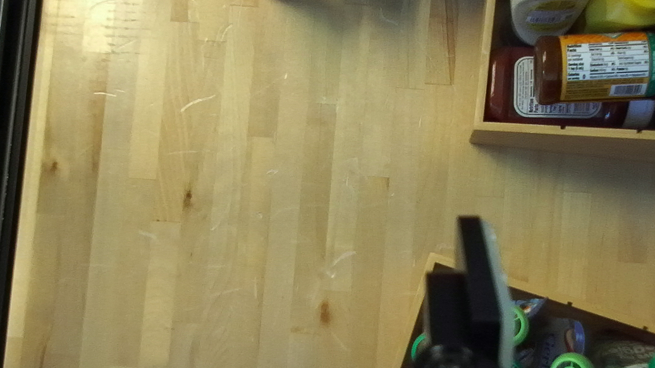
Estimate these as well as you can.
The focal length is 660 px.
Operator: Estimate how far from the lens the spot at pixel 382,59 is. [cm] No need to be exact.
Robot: 66 centimeters.
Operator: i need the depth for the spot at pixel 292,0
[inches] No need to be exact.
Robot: 27 inches.
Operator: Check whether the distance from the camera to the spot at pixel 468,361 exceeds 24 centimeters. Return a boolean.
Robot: False
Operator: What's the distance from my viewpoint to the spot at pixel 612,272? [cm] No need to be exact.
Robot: 60 centimeters.
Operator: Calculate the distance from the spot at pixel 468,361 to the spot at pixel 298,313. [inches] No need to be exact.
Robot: 21 inches.
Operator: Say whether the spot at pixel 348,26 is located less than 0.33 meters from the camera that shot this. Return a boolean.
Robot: False
